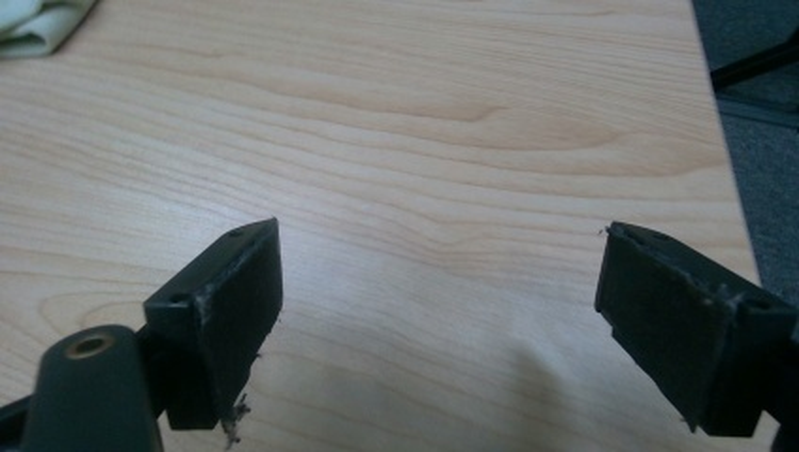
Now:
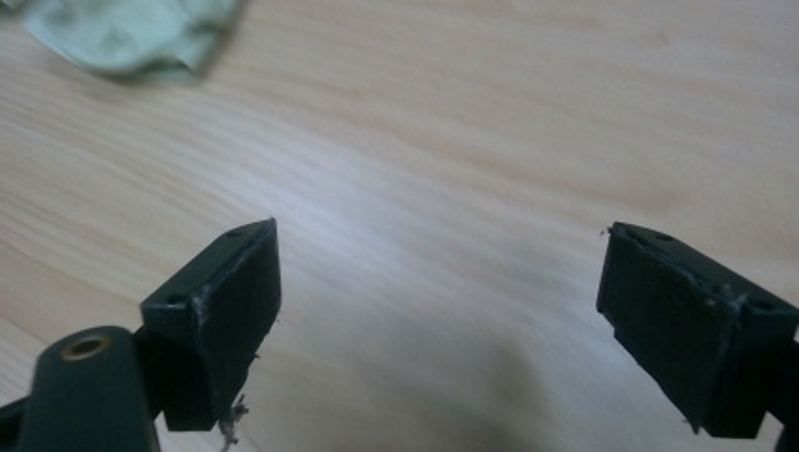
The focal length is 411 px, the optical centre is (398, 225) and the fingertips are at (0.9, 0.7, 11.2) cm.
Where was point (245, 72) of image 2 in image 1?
[107, 45]
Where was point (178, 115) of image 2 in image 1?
[32, 82]
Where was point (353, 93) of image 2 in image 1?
[213, 54]
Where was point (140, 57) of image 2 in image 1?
out of view
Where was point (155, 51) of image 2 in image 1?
[4, 25]
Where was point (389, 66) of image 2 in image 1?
[247, 31]
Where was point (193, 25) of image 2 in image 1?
[47, 2]
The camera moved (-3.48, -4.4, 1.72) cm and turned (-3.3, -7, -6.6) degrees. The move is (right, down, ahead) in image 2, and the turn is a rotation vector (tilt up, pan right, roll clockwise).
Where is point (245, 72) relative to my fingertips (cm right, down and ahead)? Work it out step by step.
Match in image 1: (107, 45)
Lens distortion: small
With the camera's turn undone = (107, 45) rotated by (3.3, 7, 6.6) degrees = (192, 2)
Shift in y = 2 - 72 = -70 px
Pixels from centre = 2 - 225 = -223 px
Depth = (focal length · move down - pixels from centre · move ahead) / shift = (411 · (-4.4) - (-223) · 1.72) / (-70) = (-1808.4 - (-383.56)) / (-70) = -1424.84 / (-70) = 20.4 cm
Right of the camera = (x - centre x) · depth / focal length = (245 - 398) · 20.4 / 411 = -7.6 cm
Down from the camera = (y - centre y) · depth / focal length = (72 - 225) · 20.4 / 411 = -7.6 cm
From the fingertips = (right, down, depth) - fingertips = (-7.6, -7.6, 20.4) - (0.9, 0.7, 11.2) = (-8.5, -8.3, 9.2) cm
Would closing now pinch that exact spot? no
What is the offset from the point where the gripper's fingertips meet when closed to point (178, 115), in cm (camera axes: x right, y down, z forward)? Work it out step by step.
Match in image 1: (32, 82)
Lens distortion: small
With the camera's turn undone = (32, 82) rotated by (3.3, 7, 6.6) degrees = (125, 33)
Shift in y = 33 - 115 = -82 px
Pixels from centre = 33 - 225 = -192 px
Depth = (focal length · move down - pixels from centre · move ahead) / shift = (411 · (-4.4) - (-192) · 1.72) / (-82) = (-1808.4 - (-330.24)) / (-82) = -1478.16 / (-82) = 18.0 cm
Right of the camera = (x - centre x) · depth / focal length = (178 - 398) · 18.0 / 411 = -9.6 cm
Down from the camera = (y - centre y) · depth / focal length = (115 - 225) · 18.0 / 411 = -4.8 cm
From the fingertips = (right, down, depth) - fingertips = (-9.6, -4.8, 18.0) - (0.9, 0.7, 11.2) = (-10.5, -5.5, 6.8) cm
Would closing now pinch that exact spot? no
